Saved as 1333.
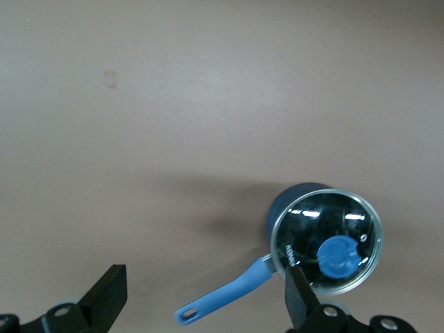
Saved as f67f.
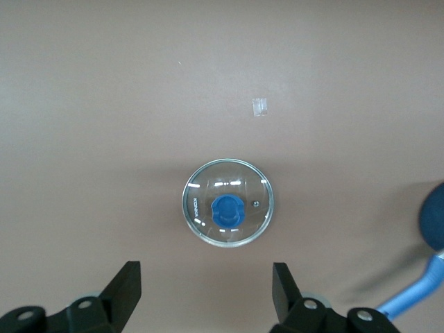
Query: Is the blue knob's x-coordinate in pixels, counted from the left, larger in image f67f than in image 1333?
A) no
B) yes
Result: A
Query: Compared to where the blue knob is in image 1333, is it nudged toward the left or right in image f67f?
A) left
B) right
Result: A
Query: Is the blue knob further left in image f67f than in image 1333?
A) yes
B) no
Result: A
